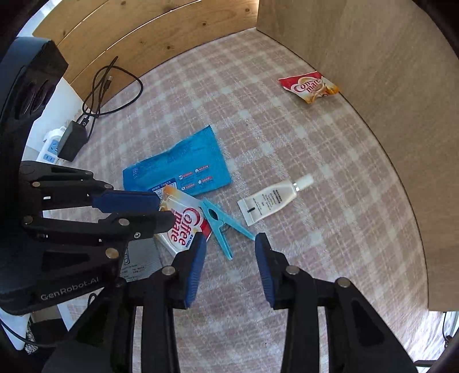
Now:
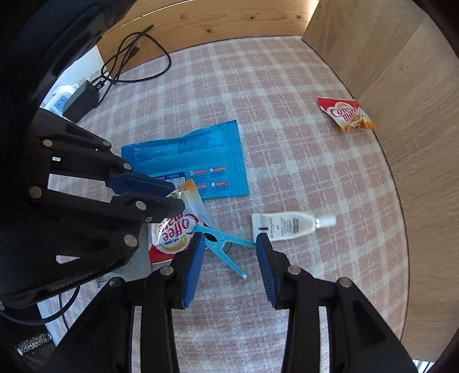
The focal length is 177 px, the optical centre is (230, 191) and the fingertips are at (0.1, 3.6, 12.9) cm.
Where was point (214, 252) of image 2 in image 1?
[215, 235]
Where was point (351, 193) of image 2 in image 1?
[332, 158]
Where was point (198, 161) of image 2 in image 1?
[184, 166]
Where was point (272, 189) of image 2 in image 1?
[253, 173]
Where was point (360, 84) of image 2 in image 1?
[317, 54]
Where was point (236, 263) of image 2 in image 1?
[234, 247]
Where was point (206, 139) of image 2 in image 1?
[188, 147]
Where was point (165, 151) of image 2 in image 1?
[157, 164]
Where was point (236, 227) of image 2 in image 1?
[228, 214]
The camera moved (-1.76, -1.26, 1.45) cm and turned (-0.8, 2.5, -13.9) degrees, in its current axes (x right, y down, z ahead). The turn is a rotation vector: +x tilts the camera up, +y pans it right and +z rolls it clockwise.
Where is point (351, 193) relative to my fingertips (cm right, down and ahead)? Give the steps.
In image 1: (332, 158)
Lens distortion: too large to triangulate
Estimated depth ≈ 13.9 cm
Right of the camera ≈ 11.5 cm
Down from the camera ≈ 0.2 cm
Offset = (right, down, depth) - fingertips = (11.5, 0.2, 13.9) - (0.1, 3.6, 12.9) = (11.4, -3.4, 1.0) cm
Between the fingers? no
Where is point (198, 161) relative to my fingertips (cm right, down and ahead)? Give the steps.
In image 1: (184, 166)
Lens distortion: small
Corrected for the turn = (184, 166) rotated by (0.8, -2.5, 13.9) degrees = (183, 152)
Parallax in x = 183 - 198 = -15 px
Pixels from centre = 183 - 230 = -47 px
Depth = (focal length × move right - pixels from centre × move ahead) / parallax = (177 × (-1.76) - (-47) × 1.45) / (-15) = (-311.52 - (-68.15)) / (-15) = -243.37 / (-15) = 16.2 cm
Right of the camera = (x - centre x) × depth / focal length = (198 - 230) × 16.2 / 177 = -2.9 cm
Down from the camera = (y - centre y) × depth / focal length = (161 - 191) × 16.2 / 177 = -2.7 cm
Offset = (right, down, depth) - fingertips = (-2.9, -2.7, 16.2) - (0.1, 3.6, 12.9) = (-3.0, -6.3, 3.3) cm
Between the fingers? no
